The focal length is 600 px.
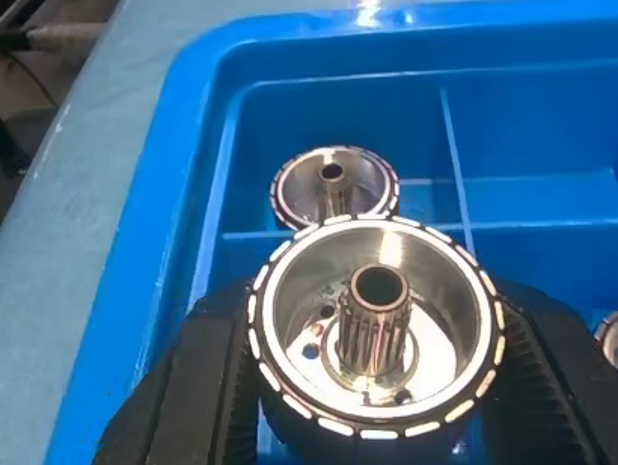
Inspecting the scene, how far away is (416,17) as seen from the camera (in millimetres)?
154

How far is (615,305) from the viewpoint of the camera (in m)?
0.153

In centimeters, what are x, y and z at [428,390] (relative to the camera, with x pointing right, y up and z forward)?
(1.6, -2.1, 8.1)

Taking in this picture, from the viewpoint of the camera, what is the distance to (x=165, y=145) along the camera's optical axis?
0.444ft

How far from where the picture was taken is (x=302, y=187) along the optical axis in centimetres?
16.0

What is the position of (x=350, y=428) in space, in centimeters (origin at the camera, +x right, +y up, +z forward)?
(0.5, -2.3, 7.2)

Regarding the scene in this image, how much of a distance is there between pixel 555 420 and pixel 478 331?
0.61 inches

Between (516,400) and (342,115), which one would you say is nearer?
(516,400)

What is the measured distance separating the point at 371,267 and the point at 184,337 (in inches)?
1.03

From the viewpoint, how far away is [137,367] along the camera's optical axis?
0.336 feet

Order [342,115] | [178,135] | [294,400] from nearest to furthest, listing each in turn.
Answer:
1. [294,400]
2. [178,135]
3. [342,115]

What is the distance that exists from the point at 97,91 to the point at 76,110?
1.5cm

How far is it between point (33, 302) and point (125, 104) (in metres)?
0.101

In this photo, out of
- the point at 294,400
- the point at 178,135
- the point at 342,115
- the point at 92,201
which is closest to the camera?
the point at 294,400

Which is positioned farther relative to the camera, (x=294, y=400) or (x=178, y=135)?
(x=178, y=135)

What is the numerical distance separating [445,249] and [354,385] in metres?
0.024

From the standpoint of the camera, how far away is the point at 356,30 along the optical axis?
153 millimetres

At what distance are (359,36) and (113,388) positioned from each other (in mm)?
103

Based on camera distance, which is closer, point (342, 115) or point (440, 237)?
point (440, 237)

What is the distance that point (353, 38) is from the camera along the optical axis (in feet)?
0.502

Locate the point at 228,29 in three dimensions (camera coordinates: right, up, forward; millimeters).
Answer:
(-22, 55, 160)

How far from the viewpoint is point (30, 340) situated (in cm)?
17.4

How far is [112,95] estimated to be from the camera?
10.03 inches
